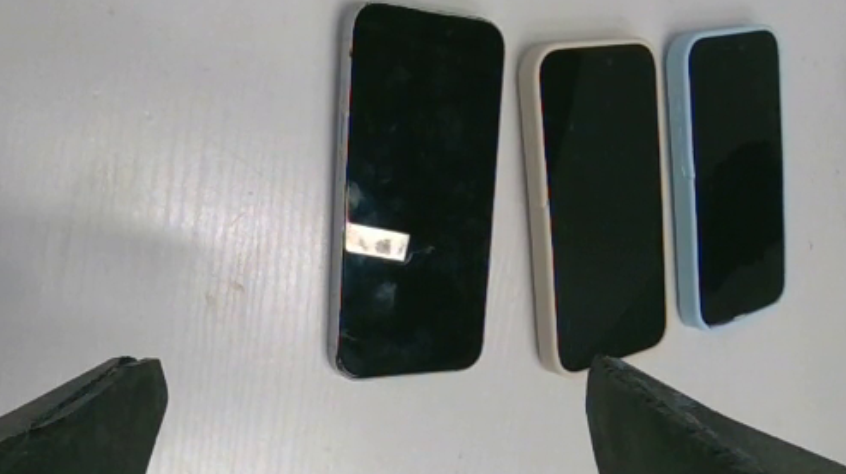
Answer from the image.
Input: Length of the phone near [418, 55]? No need to be exact.
Output: Maybe 143 mm.
Input: Guess how far the phone near [418, 55] is from the lens. No need to be exact.
Output: I'd estimate 288 mm.
